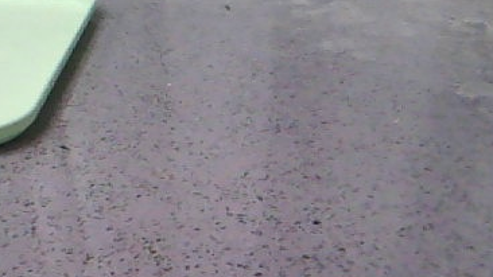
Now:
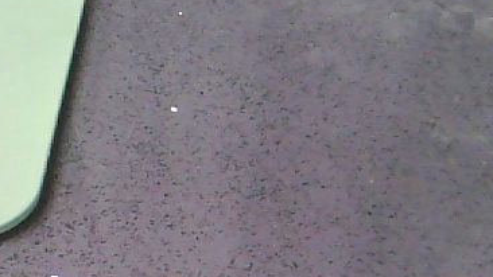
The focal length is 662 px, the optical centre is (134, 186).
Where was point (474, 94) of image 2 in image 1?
out of view
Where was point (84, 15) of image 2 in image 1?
[93, 17]
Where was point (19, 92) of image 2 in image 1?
[23, 61]
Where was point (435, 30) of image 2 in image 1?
[448, 31]
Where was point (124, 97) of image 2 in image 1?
[131, 67]
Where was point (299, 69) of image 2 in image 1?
[312, 52]
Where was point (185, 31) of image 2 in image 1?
[194, 31]
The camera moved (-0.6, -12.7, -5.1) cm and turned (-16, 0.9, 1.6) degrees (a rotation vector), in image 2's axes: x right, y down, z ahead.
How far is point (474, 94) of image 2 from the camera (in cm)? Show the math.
Same point in image 1: out of view, so can't triangulate
Depth ≈ 42.0 cm
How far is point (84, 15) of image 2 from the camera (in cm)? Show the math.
Same point in image 1: (93, 17)
Lens distortion: small
With the camera's turn undone = (93, 17) rotated by (16, -0.9, -1.6) degrees = (69, -200)
Parallax in y = -200 - 15 = -215 px
Pixels from centre = -200 - 186 = -386 px
Depth = (focal length * move down - pixels from centre * move ahead) / parallax = (662 * (-12.7) - (-386) * (-5.1)) / (-215) = (-8407.4 - 1968.6) / (-215) = -10376 / (-215) = 48.3 cm
